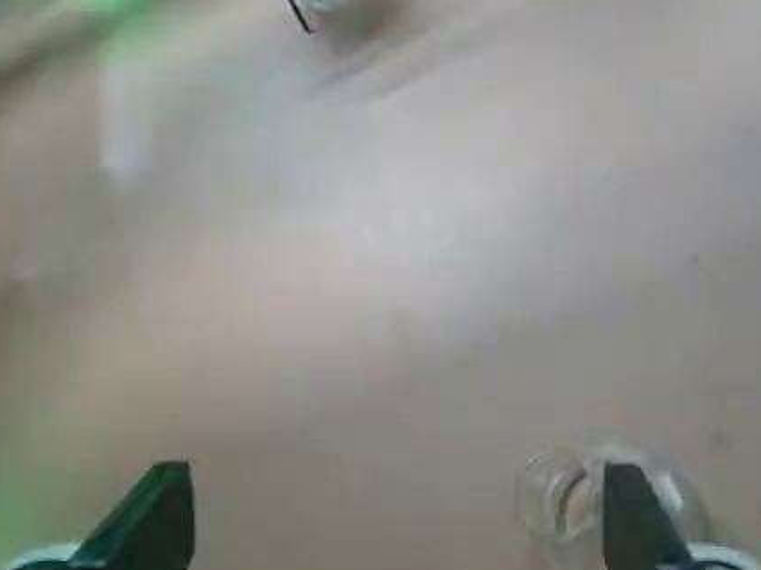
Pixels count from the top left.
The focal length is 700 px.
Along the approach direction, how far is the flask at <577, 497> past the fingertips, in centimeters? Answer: 24.3
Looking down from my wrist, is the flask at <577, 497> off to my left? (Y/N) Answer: N.
